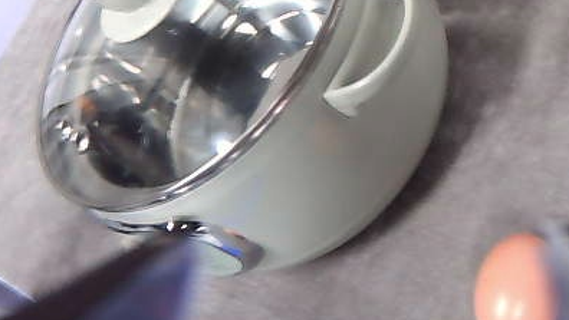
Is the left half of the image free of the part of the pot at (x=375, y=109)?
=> yes
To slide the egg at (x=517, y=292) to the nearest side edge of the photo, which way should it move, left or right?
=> right
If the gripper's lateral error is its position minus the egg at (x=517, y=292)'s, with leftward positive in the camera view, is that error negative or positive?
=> positive
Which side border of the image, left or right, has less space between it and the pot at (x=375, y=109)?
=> right
